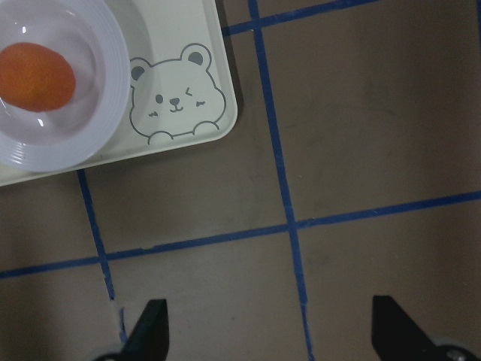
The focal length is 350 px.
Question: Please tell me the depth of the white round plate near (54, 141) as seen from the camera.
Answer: 42.1 centimetres.

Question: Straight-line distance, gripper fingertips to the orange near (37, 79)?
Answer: 33.0 centimetres.

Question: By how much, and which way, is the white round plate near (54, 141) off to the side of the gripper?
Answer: Left by 23.9 centimetres.

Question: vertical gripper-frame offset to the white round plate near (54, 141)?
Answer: Up by 7.6 centimetres.

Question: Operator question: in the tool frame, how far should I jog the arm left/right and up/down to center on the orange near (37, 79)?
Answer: Left by 21.8 centimetres / up by 13.8 centimetres.

